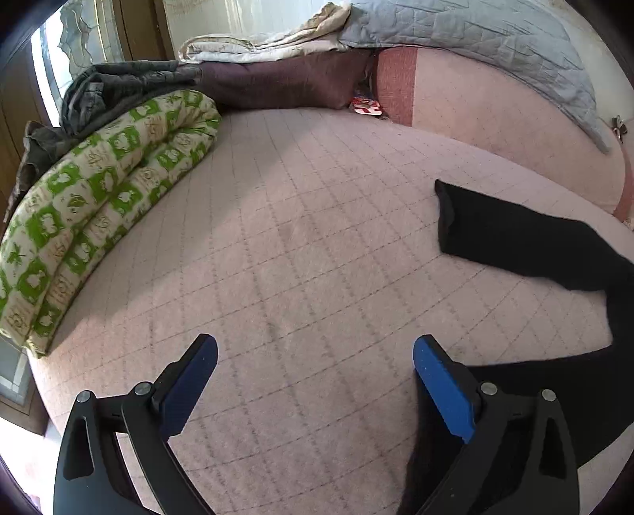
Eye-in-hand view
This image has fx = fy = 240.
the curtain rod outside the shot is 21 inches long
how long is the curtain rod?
21 inches
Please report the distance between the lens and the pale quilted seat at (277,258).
8.2 inches
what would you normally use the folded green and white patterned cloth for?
it looks like a blanket, so it's normally for covering up and keeping warm.
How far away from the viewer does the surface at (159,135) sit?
9.9 inches
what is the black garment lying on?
it's lying on the pale pink quilted surface.
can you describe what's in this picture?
a wide view of a pale pink quilted surface with a black garment, a green patterned cloth and other folded fabrics around it, and two dark gripper jaws with blue pads in front.
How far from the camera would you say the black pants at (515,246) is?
7.6 inches
